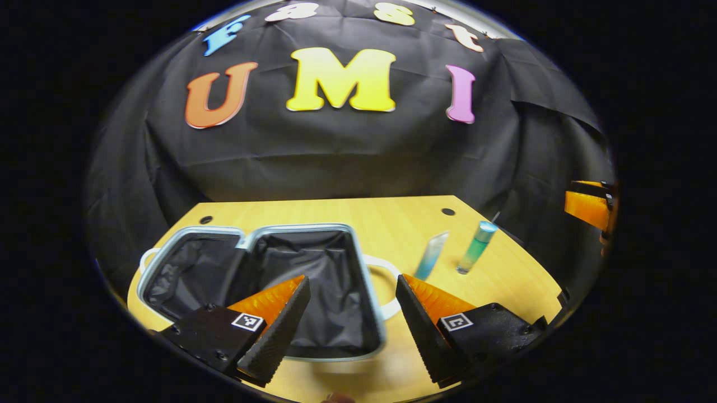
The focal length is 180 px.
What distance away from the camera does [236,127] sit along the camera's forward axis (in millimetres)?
438

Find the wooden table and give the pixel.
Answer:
(358, 212)

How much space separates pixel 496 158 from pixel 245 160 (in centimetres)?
97.9

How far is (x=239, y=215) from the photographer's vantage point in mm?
485

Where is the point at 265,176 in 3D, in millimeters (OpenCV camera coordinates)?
(-305, -111, 538)

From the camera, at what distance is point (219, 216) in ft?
1.510

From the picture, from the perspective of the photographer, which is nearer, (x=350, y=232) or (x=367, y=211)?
(x=350, y=232)

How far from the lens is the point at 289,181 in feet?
1.842

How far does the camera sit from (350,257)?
1.024ft

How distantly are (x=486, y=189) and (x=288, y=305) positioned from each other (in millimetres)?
834

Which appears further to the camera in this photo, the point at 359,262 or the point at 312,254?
the point at 312,254

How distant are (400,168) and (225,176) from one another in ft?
2.043

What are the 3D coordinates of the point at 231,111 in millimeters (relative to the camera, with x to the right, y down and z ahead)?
(-415, -352, 406)

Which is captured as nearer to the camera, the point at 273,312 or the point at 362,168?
the point at 273,312

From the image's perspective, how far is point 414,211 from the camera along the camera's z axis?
557 millimetres

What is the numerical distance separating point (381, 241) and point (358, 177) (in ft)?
0.891

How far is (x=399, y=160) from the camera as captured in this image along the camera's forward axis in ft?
1.886

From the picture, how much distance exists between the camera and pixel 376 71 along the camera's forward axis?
41.3 centimetres
